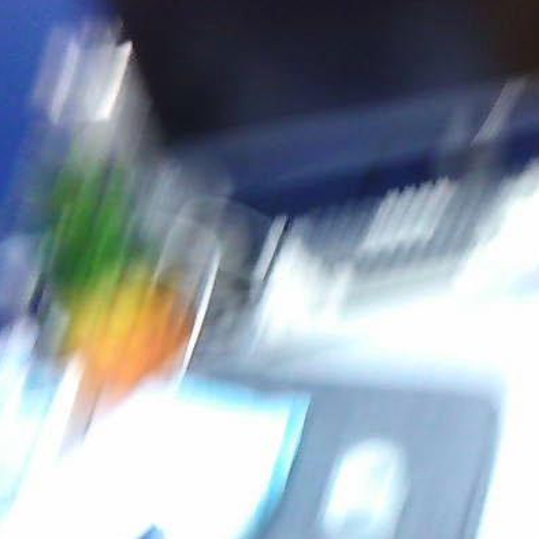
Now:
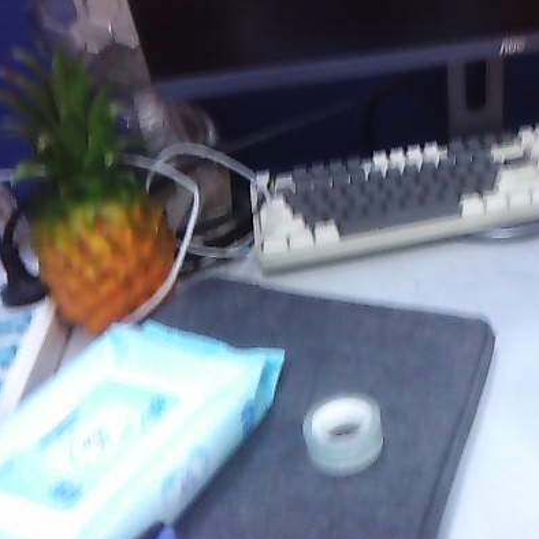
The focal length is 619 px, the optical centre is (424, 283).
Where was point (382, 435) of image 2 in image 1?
[394, 522]
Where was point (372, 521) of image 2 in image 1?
out of view
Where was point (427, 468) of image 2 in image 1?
out of view
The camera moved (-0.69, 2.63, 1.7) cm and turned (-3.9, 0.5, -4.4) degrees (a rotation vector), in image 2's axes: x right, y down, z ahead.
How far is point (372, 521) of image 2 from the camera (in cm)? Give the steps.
Match in image 1: out of view, so can't triangulate
Estimated depth ≈ 32.5 cm
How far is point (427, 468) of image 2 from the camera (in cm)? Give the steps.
Match in image 1: out of view, so can't triangulate
Estimated depth ≈ 35.3 cm
